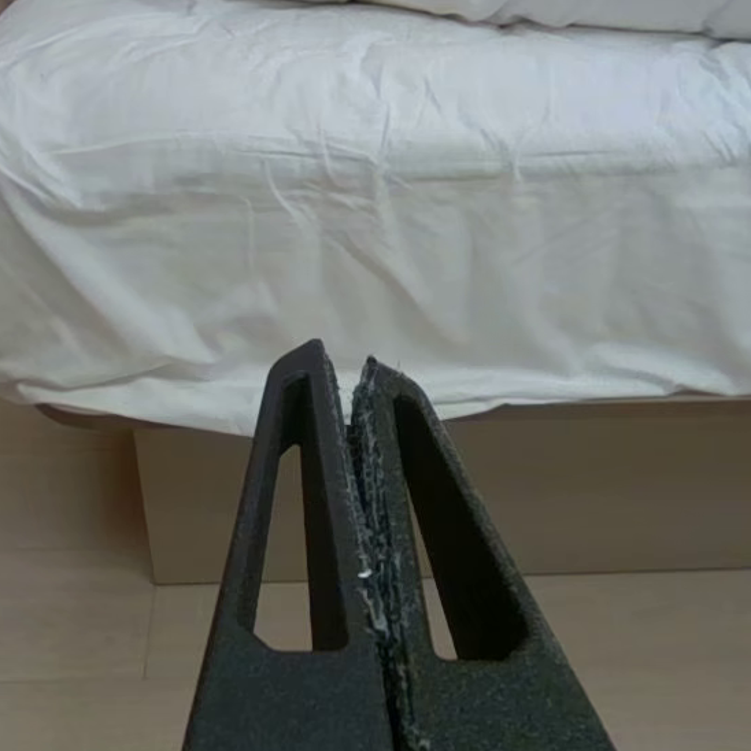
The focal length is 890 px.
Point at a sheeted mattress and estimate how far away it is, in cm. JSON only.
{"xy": [576, 214], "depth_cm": 70.1}
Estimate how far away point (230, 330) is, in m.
0.764
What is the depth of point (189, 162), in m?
0.691
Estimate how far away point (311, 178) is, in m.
0.690
